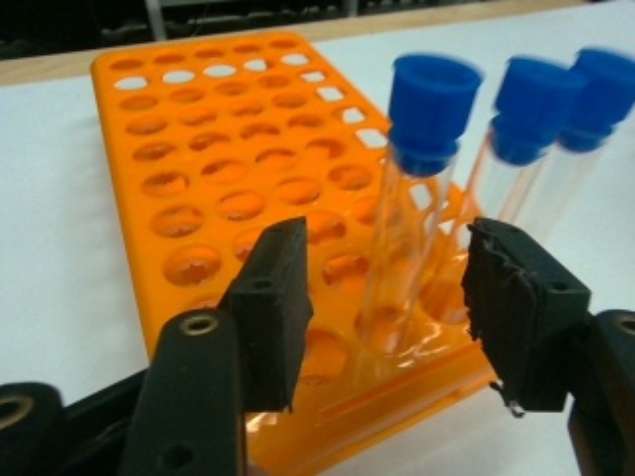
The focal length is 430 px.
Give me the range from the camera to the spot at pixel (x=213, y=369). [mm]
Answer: roughly 64 mm
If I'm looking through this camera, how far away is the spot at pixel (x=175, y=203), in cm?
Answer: roughly 16 cm
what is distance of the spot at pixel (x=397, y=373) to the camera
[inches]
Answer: roughly 5 in
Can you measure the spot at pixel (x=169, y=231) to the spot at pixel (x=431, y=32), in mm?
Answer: roughly 373 mm
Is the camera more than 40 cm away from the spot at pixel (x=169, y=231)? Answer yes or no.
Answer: no
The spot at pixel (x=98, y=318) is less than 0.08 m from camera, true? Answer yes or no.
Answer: no
